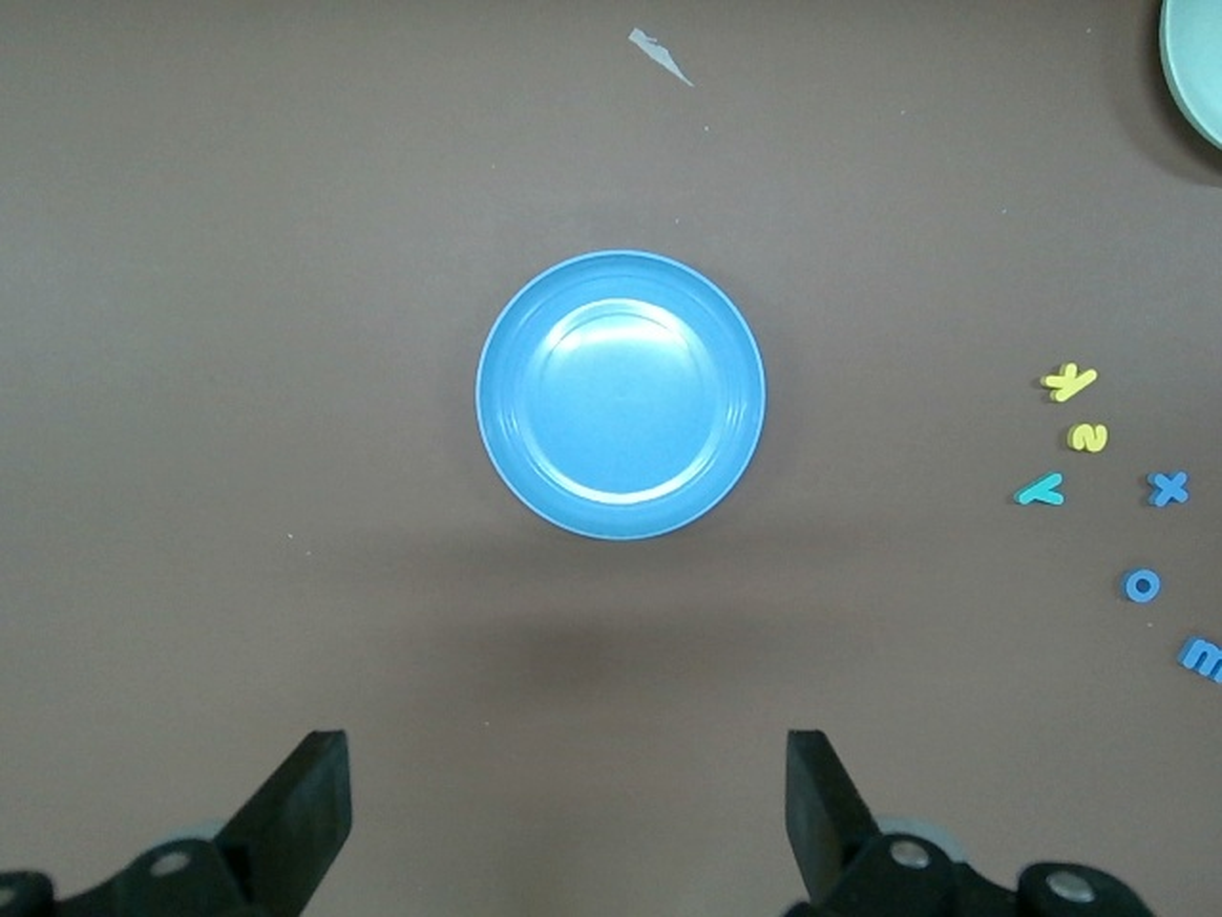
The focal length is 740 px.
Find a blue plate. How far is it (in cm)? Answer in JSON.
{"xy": [621, 367], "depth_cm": 52.0}
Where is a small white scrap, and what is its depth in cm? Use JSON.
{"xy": [638, 37], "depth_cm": 50.1}
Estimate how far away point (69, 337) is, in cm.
52.2
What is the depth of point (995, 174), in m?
0.51
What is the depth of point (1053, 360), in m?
0.53
